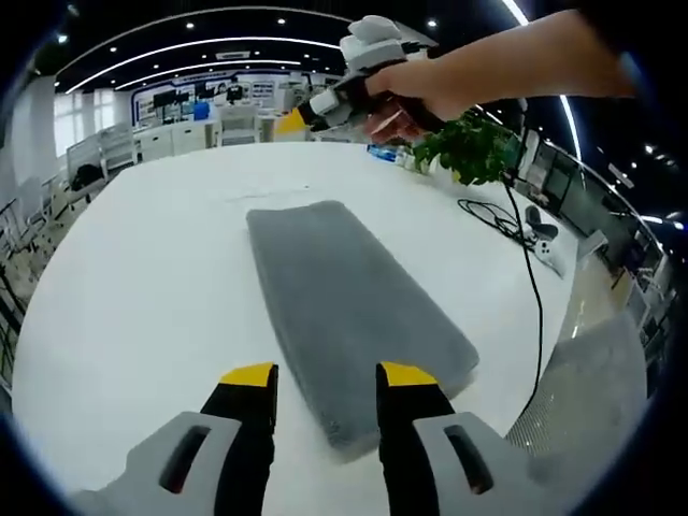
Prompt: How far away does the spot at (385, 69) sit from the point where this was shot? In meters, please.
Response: 0.163 meters

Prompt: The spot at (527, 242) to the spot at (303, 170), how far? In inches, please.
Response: 28.7 inches

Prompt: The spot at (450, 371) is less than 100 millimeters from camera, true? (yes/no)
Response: no

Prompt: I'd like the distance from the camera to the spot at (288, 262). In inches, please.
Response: 12.1 inches

